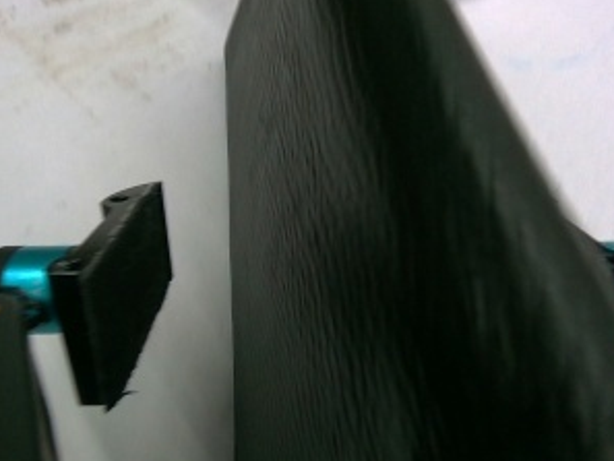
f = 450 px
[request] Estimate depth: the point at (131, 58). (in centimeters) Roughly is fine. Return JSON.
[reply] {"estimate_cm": 20}
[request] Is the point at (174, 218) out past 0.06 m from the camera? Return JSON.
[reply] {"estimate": true}
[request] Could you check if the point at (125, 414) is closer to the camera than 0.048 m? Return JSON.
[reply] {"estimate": false}
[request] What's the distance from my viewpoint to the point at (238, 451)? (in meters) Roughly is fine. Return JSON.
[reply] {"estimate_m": 0.12}
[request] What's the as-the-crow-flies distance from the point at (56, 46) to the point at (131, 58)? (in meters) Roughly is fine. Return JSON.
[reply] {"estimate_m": 0.04}
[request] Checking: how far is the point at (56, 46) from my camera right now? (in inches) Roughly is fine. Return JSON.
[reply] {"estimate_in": 8}
